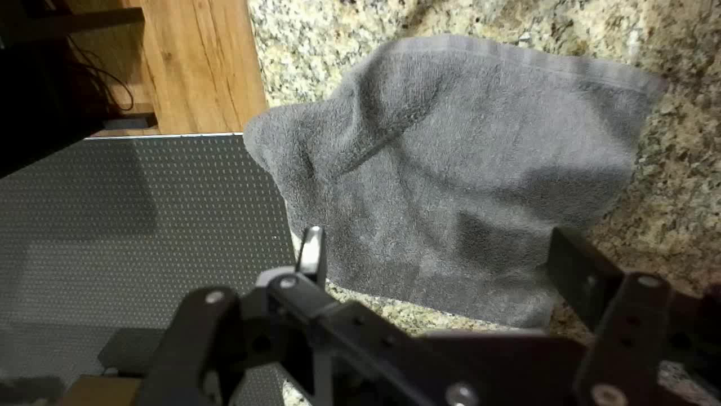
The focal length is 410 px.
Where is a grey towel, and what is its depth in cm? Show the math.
Pixel: (467, 141)
Opposite edges: (246, 126), (609, 204)
Span in pixels = √((609 − 246)² + (204 − 126)²) = 371 px
Real span ≈ 36.1 cm
Depth = focal length × real span / span in pixels = 410 × 36.1 / 371 = 39.9 cm
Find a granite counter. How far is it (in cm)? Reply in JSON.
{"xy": [676, 186], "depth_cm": 40.6}
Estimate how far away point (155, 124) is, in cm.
138.7
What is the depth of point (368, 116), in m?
0.346
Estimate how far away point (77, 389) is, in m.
1.936
